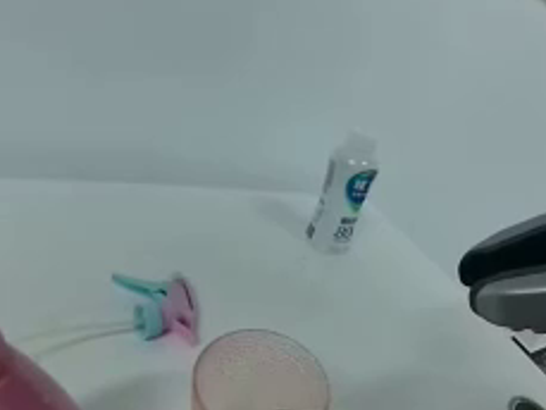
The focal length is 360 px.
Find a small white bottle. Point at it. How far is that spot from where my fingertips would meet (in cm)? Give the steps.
Where the fingertips would meet: at (324, 405), depth ≈ 11.0 cm
Small white bottle: at (351, 165), depth ≈ 46.3 cm
Forward = object depth − fingertip depth = 46.3 − 11.0 = 35.3 cm
Right of the fingertips ≈ 6.0 cm
Down from the fingertips ≈ -15.2 cm
Distance = √(forward² + right² + down²) = √(35.3² + 6.0² + (-15.2)²) = 38.9 cm
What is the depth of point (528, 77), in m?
0.78
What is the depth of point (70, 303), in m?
0.32
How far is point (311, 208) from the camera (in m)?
0.64
